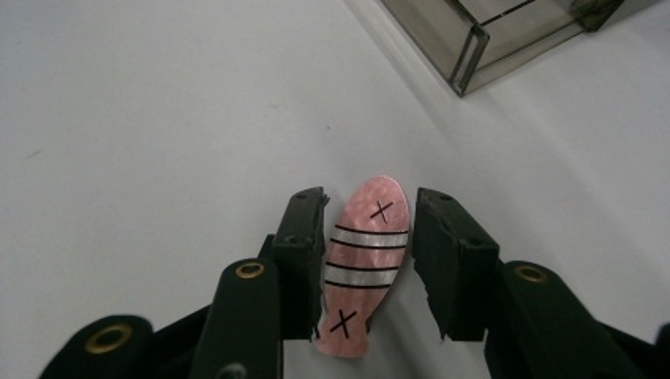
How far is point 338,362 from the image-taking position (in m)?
0.099

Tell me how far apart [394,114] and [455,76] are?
26 millimetres

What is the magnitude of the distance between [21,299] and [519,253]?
0.522 feet

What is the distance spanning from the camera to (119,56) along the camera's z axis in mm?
142

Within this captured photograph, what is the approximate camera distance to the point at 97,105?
0.439ft

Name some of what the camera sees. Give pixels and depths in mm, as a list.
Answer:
- flat pink tag (364, 264): 93 mm

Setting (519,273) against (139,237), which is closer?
(519,273)

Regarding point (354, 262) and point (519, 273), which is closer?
point (519, 273)

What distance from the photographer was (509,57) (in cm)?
13.4

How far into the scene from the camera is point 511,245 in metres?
0.110

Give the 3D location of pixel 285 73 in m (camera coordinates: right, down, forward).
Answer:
(-0.020, -0.046, 0.137)

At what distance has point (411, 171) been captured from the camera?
120 millimetres

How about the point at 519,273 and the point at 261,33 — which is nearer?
the point at 519,273

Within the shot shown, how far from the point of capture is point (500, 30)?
0.112m

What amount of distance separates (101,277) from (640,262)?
17.1cm

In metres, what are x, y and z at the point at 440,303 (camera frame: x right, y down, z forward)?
(0.023, 0.025, 0.075)

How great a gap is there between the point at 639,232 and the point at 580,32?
8.3 cm

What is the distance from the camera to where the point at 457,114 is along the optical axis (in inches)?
5.05
